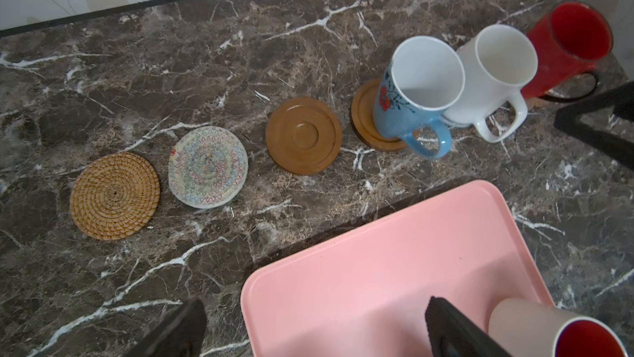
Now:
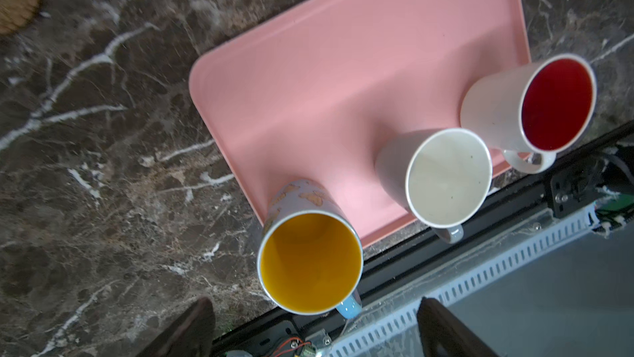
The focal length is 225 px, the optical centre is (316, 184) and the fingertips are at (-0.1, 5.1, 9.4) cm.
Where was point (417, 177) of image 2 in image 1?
out of view
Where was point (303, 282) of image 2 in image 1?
out of view
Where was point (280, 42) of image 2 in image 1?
[320, 260]
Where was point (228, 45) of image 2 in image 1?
[281, 261]
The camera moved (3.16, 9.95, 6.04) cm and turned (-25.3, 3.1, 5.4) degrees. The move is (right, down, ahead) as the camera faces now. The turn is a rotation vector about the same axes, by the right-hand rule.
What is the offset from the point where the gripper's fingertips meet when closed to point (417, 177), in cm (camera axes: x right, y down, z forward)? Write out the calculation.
In image 1: out of view, so can't triangulate
Depth ≈ 28.6 cm
Right of the camera = (x - centre x) · depth / focal length = (417 - 316) · 28.6 / 225 = 12.8 cm
Down from the camera = (y - centre y) · depth / focal length = (177 - 184) · 28.6 / 225 = -0.9 cm
Offset = (right, down, depth) - fingertips = (12.8, -0.9, 28.6) - (-0.1, 5.1, 9.4) = (12.9, -6.0, 19.2) cm
If I closed now, would that point be between the fingertips? no
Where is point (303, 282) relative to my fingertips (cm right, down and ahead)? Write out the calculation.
In image 1: out of view, so can't triangulate
Depth ≈ 21.8 cm
Right of the camera ≈ -1.3 cm
Down from the camera ≈ 8.9 cm
Offset = (right, down, depth) - fingertips = (-1.3, 8.9, 21.8) - (-0.1, 5.1, 9.4) = (-1.2, 3.8, 12.4) cm
If I closed now, would that point be between the fingertips? no
